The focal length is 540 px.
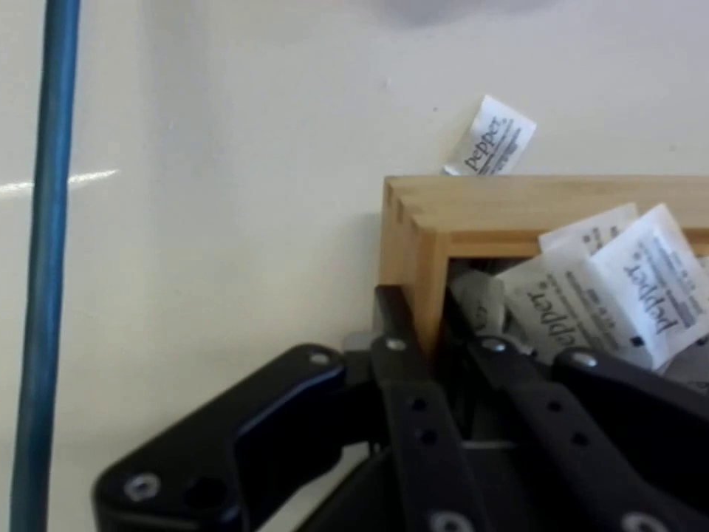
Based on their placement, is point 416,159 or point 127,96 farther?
point 416,159

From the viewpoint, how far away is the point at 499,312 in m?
0.147

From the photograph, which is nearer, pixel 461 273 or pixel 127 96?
pixel 461 273

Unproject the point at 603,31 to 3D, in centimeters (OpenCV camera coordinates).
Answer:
(9.5, -9.0, 21.6)

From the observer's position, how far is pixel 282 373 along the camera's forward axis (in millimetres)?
113

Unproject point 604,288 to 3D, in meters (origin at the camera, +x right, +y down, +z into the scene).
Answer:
(0.061, 0.006, 0.138)

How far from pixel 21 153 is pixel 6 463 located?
14.5 cm

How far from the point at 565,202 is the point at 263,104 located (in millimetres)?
114

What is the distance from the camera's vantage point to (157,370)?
0.771ft

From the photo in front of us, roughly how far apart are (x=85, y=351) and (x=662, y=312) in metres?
0.214

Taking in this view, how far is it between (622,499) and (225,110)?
0.591 feet

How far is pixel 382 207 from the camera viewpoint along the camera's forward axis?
209 mm

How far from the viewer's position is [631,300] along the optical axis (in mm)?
139

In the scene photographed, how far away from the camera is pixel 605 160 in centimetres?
23.2

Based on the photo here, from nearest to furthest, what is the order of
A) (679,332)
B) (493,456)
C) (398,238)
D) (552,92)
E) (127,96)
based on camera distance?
(493,456)
(679,332)
(398,238)
(127,96)
(552,92)

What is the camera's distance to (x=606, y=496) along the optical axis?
0.076 meters

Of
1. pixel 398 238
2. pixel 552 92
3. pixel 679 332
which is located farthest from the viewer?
pixel 552 92

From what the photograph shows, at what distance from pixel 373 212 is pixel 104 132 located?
4.34 inches

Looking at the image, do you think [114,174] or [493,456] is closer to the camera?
[493,456]

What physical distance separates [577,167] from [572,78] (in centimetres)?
3.5

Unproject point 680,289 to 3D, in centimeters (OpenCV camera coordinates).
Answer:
(8.2, 0.6, 14.3)

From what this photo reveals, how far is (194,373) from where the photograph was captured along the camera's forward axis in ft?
0.780

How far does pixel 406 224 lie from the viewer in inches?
6.37
